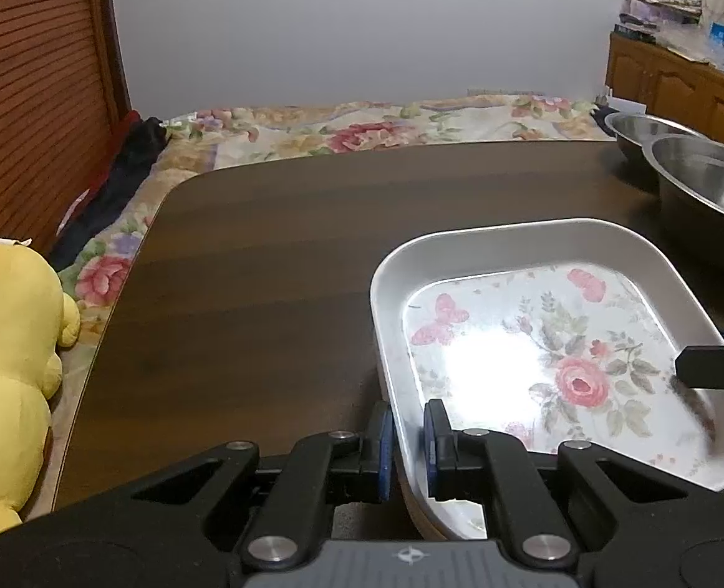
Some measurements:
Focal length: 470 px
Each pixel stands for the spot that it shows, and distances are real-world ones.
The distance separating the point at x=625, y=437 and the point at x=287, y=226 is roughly eleven inches.
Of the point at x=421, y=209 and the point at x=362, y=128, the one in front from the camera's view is the point at x=421, y=209.
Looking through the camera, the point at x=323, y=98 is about eighty-one inches away.
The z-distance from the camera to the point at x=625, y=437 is six inches.
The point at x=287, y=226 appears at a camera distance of fourteen inches.
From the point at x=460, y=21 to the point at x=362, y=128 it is forty-three inches.
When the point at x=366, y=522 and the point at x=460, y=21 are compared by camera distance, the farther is the point at x=460, y=21.
